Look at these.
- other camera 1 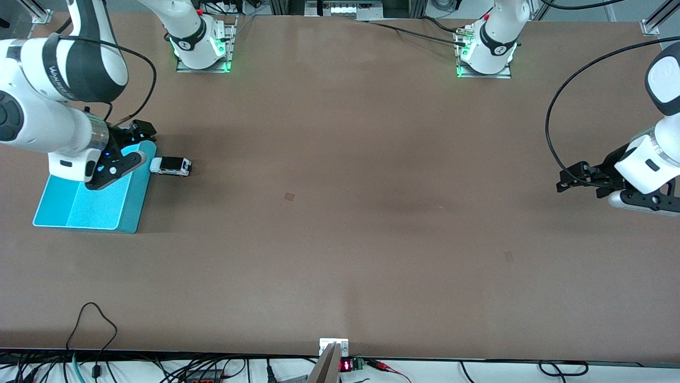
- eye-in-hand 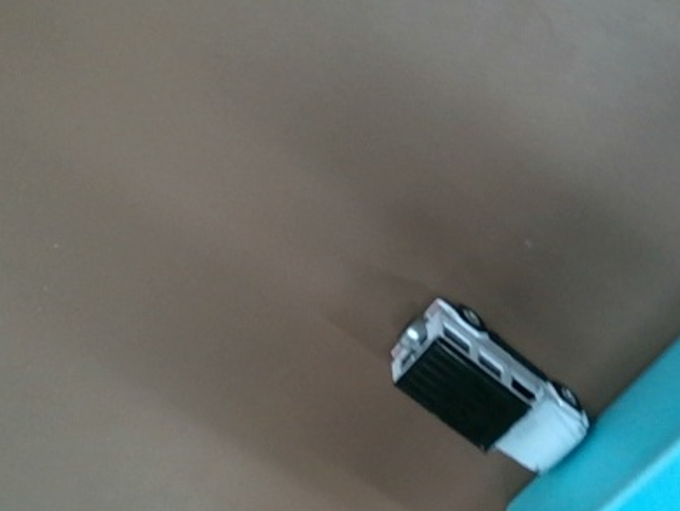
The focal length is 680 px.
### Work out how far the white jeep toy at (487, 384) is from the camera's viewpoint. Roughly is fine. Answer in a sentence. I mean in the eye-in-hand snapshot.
From where the picture was taken, the white jeep toy at (487, 384) is about 38 centimetres away.

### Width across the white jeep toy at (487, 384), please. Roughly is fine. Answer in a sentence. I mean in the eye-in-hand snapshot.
The real width of the white jeep toy at (487, 384) is roughly 6 centimetres.

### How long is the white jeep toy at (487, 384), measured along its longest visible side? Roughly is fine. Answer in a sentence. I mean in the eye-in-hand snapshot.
The overall length of the white jeep toy at (487, 384) works out to 13 centimetres.

